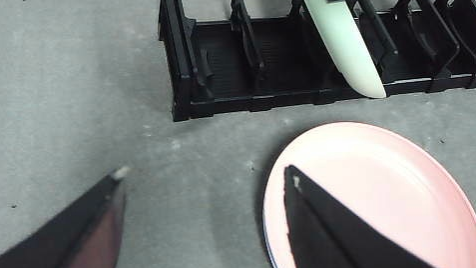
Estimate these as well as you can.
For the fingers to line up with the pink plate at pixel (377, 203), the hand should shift 0.163 m to the right.
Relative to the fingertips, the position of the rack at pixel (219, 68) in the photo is higher.
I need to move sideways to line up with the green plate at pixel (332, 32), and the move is 0.104 m to the right.
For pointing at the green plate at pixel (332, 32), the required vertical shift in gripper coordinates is down.
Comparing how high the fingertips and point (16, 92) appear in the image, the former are lower.
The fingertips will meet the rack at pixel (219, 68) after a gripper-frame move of 0.013 m to the right, 0.097 m down and 0.359 m forward.
